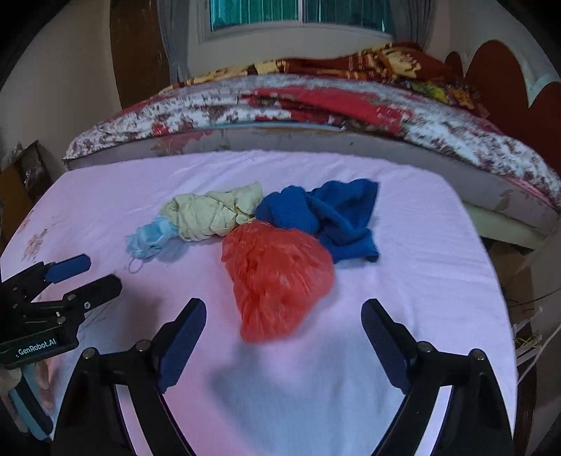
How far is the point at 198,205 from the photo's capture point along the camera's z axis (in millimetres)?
197

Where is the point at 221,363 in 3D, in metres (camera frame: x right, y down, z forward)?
(-0.045, 0.089, 0.135)

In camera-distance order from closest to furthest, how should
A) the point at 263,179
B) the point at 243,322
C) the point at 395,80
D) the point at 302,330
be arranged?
1. the point at 243,322
2. the point at 302,330
3. the point at 263,179
4. the point at 395,80

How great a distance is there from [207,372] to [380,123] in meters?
0.430

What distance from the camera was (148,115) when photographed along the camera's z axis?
1.266ft

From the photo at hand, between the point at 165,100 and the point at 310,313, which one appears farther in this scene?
the point at 165,100

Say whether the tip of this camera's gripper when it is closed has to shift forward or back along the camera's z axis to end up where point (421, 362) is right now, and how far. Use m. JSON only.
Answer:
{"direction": "back", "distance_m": 0.070}

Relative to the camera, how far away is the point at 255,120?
36.6cm

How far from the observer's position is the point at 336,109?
325 millimetres

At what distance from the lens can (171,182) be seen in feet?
0.999

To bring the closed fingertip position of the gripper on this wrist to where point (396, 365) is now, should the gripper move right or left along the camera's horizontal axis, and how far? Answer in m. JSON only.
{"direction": "right", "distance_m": 0.044}

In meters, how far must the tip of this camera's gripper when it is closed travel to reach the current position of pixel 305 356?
0.049

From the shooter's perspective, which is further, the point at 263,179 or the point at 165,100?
the point at 165,100

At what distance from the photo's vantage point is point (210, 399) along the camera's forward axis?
0.381 ft

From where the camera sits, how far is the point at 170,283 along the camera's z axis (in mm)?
184

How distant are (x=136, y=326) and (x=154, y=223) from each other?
3.93 inches

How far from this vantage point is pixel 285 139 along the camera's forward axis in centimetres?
37.2

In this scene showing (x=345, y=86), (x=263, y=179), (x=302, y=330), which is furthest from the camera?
(x=345, y=86)

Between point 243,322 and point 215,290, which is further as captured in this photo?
point 215,290

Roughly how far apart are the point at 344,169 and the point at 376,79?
3.300 feet

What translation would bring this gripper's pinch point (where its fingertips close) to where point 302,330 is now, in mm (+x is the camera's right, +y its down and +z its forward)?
(13, 30, 23)

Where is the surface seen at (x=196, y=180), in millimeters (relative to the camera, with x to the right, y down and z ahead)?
(-131, -93, 300)

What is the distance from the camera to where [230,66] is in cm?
132.5

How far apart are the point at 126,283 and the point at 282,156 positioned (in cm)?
29.0

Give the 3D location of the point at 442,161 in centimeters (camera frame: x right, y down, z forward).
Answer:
(31.8, -16.1, 32.2)

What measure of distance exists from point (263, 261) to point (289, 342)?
67mm

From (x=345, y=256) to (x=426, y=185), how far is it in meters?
0.222
